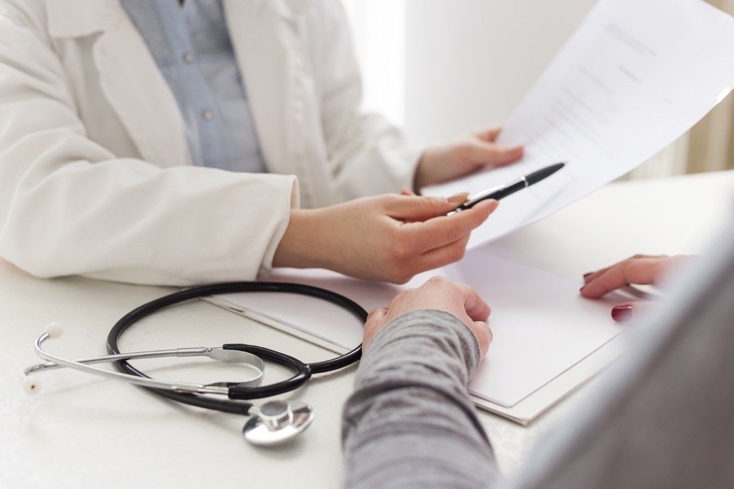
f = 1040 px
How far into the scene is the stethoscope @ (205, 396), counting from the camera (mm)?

About 639 mm from the camera.

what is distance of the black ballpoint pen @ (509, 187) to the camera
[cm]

Close to 82.3 cm.

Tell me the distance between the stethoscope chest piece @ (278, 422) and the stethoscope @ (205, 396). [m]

They're about 0.055 m apart.

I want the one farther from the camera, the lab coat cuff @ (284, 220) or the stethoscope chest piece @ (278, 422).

It's the lab coat cuff.

